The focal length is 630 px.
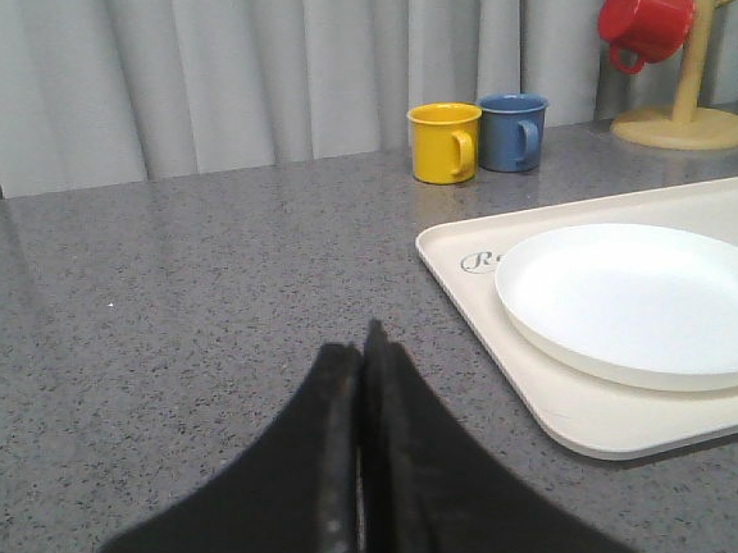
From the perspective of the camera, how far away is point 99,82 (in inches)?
26.01

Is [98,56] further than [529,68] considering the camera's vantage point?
No

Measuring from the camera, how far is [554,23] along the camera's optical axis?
29.46 inches

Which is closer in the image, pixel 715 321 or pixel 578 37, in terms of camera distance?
pixel 715 321

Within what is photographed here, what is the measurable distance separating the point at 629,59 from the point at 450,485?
2.560 feet

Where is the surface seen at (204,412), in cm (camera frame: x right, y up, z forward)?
(-9.4, -7.8, 36.4)

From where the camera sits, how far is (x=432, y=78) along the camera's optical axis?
737 millimetres

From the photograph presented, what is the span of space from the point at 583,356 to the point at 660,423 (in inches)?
1.99

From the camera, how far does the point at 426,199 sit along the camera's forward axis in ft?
2.07

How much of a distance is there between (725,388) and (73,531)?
1.117 feet

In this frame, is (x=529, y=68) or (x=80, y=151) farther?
(x=529, y=68)

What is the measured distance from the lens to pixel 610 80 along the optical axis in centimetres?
81.3

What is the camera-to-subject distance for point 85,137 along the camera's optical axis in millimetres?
685

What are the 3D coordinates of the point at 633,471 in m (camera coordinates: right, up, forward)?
(0.126, -0.093, 0.309)

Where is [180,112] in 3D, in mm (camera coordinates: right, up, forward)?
(-214, 187, 706)

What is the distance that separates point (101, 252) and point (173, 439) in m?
0.28

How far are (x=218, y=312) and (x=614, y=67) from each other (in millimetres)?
628

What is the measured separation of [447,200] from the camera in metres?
0.62

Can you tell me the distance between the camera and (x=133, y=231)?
0.60 meters

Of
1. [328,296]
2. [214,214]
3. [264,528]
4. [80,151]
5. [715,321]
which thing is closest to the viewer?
[264,528]

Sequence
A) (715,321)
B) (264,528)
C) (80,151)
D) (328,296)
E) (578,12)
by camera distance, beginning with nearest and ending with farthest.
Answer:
(264,528) → (715,321) → (328,296) → (80,151) → (578,12)

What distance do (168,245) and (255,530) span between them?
53.7 centimetres

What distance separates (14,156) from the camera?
0.68 m
